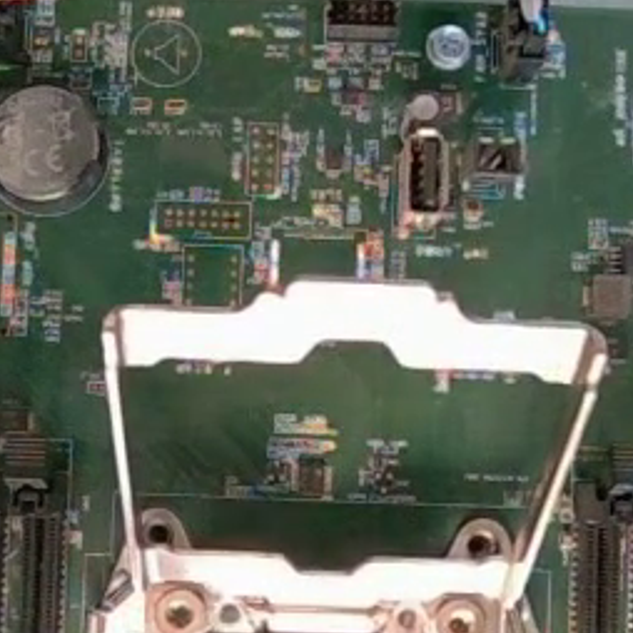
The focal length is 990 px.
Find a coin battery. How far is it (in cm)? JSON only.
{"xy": [43, 148], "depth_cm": 16.8}
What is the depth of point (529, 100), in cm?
17.4
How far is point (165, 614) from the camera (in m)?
0.161
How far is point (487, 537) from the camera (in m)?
0.169
